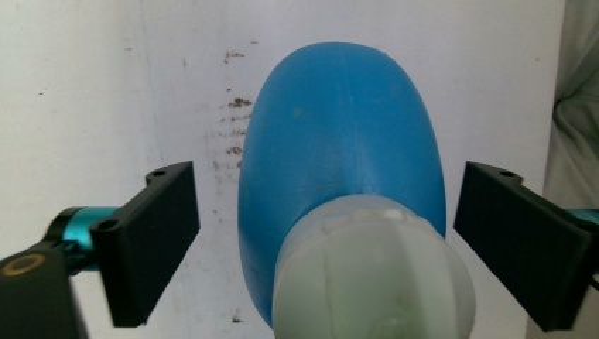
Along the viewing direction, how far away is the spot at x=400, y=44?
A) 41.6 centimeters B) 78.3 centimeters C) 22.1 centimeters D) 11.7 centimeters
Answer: C)
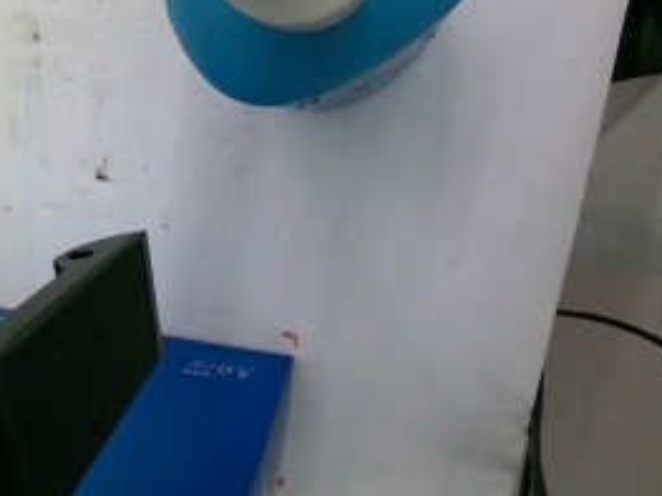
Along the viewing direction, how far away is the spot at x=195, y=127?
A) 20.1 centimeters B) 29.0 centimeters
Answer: B)
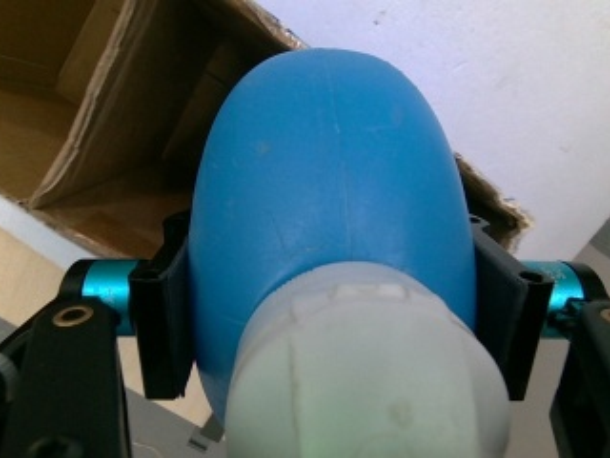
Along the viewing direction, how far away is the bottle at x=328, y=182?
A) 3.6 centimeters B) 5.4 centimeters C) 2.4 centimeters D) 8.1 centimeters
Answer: D)
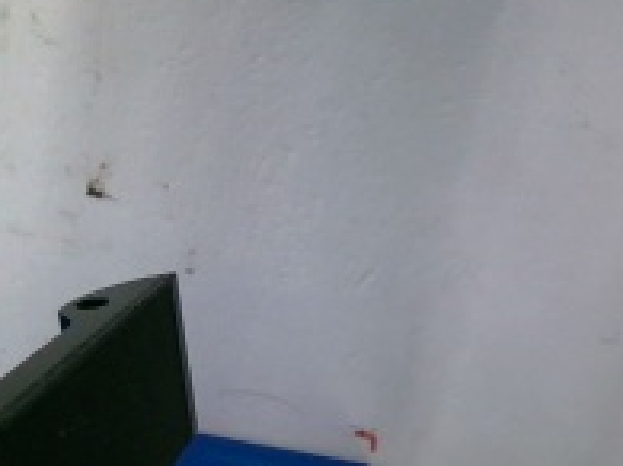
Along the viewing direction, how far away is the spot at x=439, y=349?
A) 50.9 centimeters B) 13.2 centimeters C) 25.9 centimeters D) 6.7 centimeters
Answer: C)
